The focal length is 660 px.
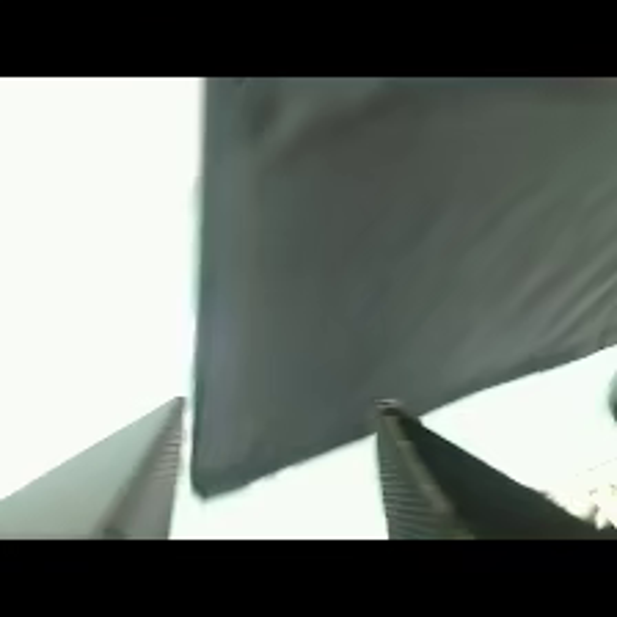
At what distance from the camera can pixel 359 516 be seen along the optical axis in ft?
1.485

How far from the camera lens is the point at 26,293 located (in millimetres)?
241

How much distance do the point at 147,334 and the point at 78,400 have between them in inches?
1.57

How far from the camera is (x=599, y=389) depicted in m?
0.563

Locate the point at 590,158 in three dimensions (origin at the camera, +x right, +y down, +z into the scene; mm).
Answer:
(176, -93, 383)

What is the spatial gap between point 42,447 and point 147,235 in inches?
4.07

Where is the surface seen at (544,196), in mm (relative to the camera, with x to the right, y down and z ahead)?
(147, -70, 378)

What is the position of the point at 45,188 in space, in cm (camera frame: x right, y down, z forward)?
(-8.3, -4.5, 22.6)

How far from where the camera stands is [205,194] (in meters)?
0.258

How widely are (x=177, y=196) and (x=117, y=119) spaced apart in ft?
0.125

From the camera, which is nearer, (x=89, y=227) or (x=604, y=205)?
(x=89, y=227)

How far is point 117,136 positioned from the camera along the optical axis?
0.754ft

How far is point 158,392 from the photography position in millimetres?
298

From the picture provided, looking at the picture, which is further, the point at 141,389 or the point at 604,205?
the point at 604,205

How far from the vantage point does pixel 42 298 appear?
0.246 meters

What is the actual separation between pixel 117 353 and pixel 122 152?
0.085 m

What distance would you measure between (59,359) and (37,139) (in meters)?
0.088

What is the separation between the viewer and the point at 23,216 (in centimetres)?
22.6

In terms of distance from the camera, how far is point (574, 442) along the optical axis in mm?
591

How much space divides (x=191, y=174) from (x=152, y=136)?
0.022 m
